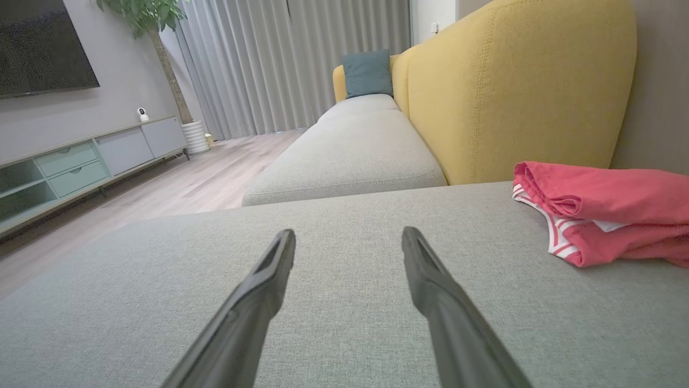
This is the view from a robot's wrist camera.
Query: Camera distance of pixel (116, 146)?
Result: 2154 mm.
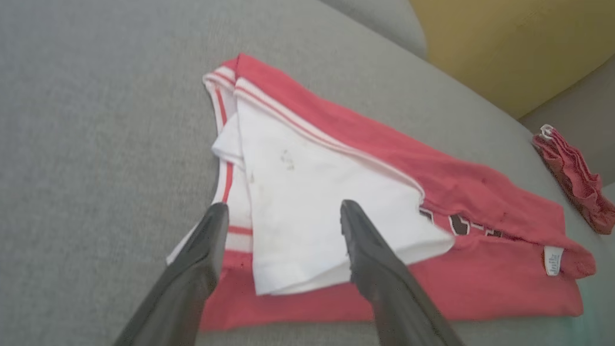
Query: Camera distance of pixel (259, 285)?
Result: 141 mm.
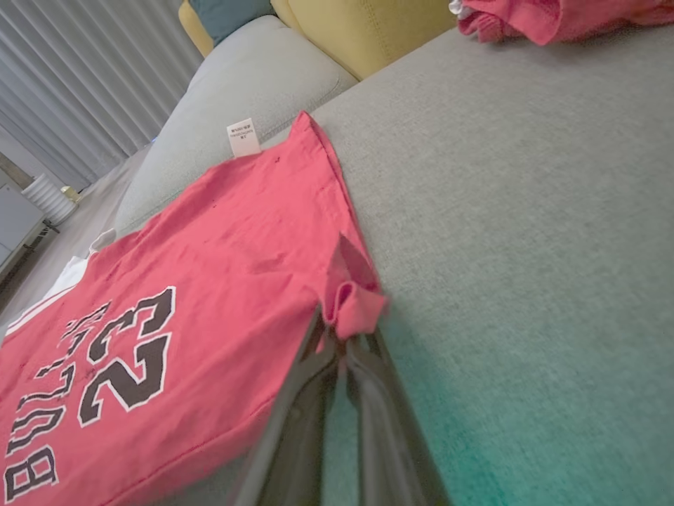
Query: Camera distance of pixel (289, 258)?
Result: 205 mm.
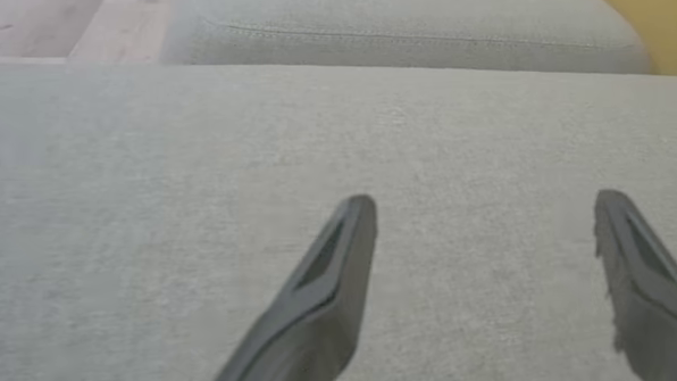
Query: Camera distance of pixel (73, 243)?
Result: 252 mm.
